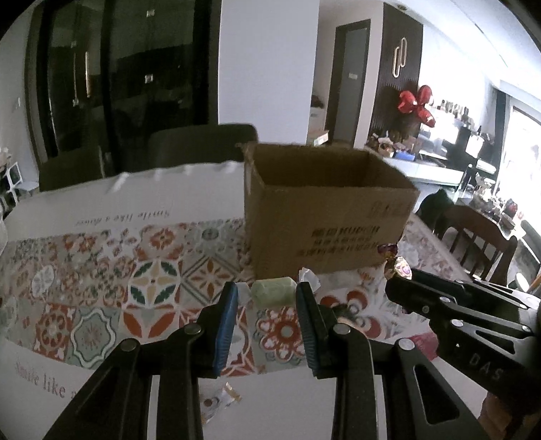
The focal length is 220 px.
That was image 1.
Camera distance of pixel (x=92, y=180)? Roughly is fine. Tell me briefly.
Pixel (x=92, y=180) sits 55 cm from the camera.
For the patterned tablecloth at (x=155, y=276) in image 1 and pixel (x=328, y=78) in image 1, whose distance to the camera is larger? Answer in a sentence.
Comparing the patterned tablecloth at (x=155, y=276) in image 1 with pixel (x=328, y=78) in image 1, the object at greater depth is pixel (x=328, y=78) in image 1.
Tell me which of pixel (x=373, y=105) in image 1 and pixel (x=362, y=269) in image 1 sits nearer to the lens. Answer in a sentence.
Of pixel (x=373, y=105) in image 1 and pixel (x=362, y=269) in image 1, the camera is closer to pixel (x=362, y=269) in image 1.
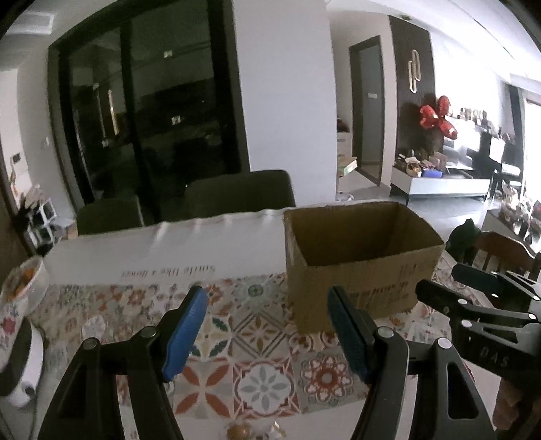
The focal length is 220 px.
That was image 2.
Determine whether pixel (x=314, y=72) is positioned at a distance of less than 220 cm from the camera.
yep
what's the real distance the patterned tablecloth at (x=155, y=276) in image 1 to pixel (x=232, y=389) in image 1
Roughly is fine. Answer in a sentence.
The actual distance between the patterned tablecloth at (x=155, y=276) in image 1 and pixel (x=232, y=389) in image 1 is close to 20 cm.
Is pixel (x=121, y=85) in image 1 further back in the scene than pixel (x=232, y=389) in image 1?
yep
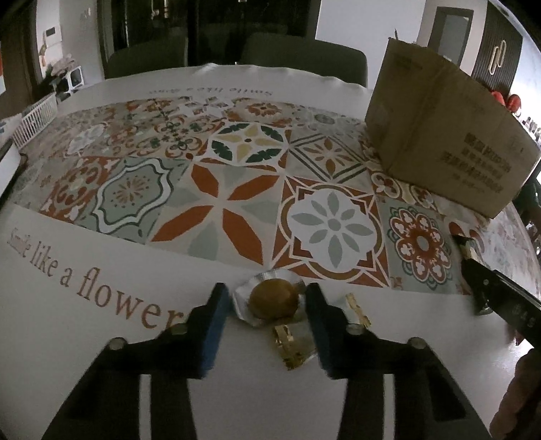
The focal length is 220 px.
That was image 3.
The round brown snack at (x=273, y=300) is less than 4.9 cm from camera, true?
nope
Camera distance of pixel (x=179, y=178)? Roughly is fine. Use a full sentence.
The distance from the camera to pixel (x=179, y=178) comes out to 18 cm.
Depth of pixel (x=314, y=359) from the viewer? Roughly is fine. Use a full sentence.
The distance from the camera to pixel (x=314, y=359) comes out to 10 cm.
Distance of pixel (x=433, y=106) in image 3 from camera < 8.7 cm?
nope
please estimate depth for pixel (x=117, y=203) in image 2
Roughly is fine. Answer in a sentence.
As far as I can tell, pixel (x=117, y=203) in image 2 is 67 cm from the camera.
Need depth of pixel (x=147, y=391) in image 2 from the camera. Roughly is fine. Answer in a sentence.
The picture puts pixel (x=147, y=391) in image 2 at a depth of 4 cm.
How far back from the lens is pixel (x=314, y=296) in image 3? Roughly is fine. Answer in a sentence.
Looking through the camera, pixel (x=314, y=296) in image 3 is about 10 cm away.
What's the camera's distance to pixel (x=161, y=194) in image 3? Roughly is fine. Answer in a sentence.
The picture puts pixel (x=161, y=194) in image 3 at a depth of 17 cm.
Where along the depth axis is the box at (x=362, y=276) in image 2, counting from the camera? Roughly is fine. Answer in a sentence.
The distance from the camera to the box at (x=362, y=276) in image 2 is 25 cm.
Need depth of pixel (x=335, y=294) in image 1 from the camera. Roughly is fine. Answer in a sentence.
From where the picture was taken, pixel (x=335, y=294) in image 1 is about 29 cm away.
